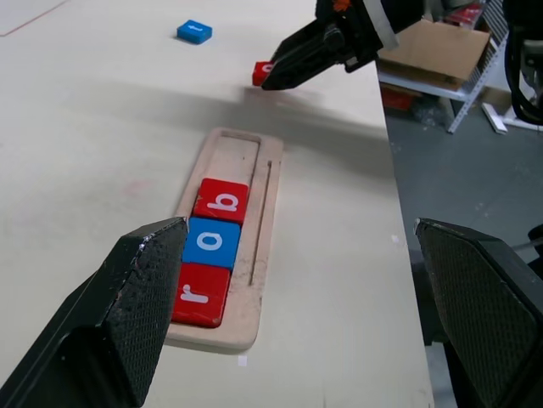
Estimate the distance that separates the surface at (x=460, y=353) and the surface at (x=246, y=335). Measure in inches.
4.4 inches
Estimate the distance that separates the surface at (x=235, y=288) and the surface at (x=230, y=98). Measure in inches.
7.9 inches
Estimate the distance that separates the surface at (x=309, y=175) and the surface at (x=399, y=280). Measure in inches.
4.0 inches
